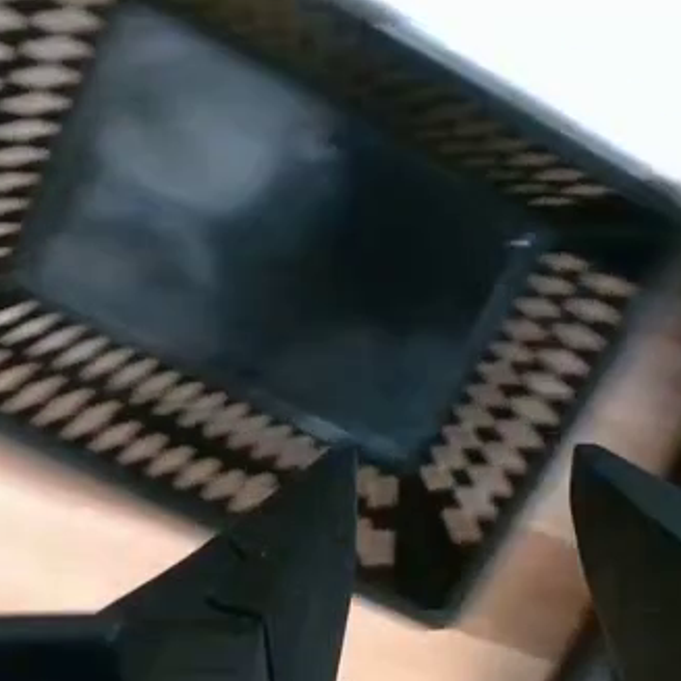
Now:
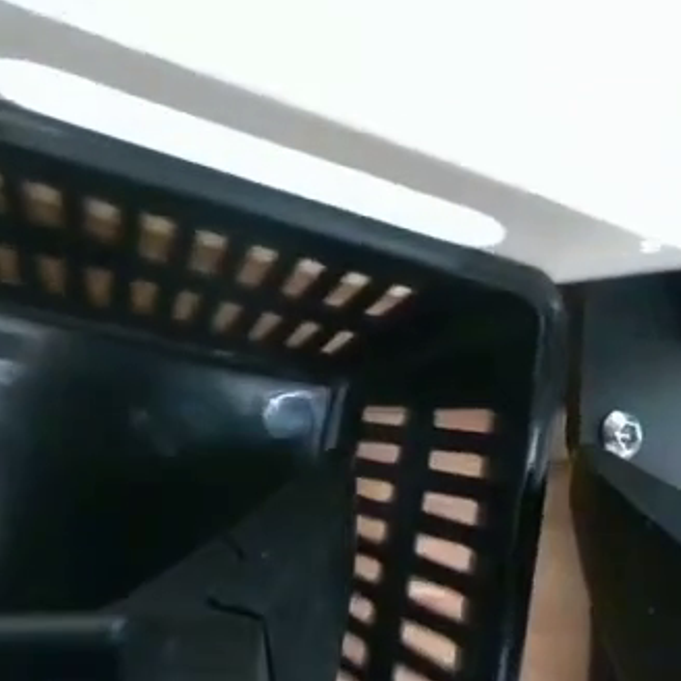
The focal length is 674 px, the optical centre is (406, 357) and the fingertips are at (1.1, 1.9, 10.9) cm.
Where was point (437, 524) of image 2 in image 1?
[577, 346]
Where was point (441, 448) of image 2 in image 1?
[599, 298]
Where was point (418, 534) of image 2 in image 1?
[563, 348]
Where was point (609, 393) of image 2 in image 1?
out of view
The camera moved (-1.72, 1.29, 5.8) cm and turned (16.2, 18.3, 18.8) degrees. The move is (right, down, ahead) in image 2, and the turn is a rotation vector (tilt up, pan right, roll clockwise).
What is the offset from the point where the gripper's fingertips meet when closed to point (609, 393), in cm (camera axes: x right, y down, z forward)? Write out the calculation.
Match in image 1: out of view, so can't triangulate
Depth by eye ≈ 17.1 cm
Right of the camera = (x − centre x) × depth / focal length = (609 − 406) × 17.1 / 674 = 5.2 cm
Down from the camera = (y − centre y) × depth / focal length = (393 − 357) × 17.1 / 674 = 0.9 cm
Offset = (right, down, depth) − fingertips = (5.2, 0.9, 17.1) − (1.1, 1.9, 10.9) = (4.1, -1.0, 6.2) cm
Is that point where the fingertips would close? no
